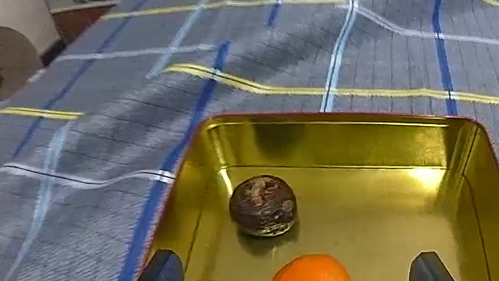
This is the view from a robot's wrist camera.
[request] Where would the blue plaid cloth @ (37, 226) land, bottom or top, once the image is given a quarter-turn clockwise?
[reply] top
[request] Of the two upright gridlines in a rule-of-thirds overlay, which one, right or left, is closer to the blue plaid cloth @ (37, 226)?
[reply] left
